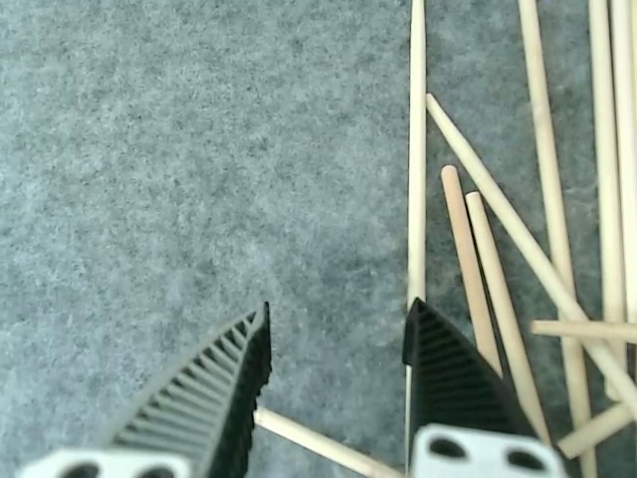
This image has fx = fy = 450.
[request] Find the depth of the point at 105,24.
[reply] About 18 cm.
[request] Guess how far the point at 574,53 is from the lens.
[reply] About 16 cm.
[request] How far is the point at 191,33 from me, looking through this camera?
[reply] About 18 cm from the camera.
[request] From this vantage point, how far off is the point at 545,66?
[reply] The camera is 16 cm from the point at 545,66.
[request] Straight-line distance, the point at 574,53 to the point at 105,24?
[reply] Estimated: 18 cm.
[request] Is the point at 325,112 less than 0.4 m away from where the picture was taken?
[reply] Yes
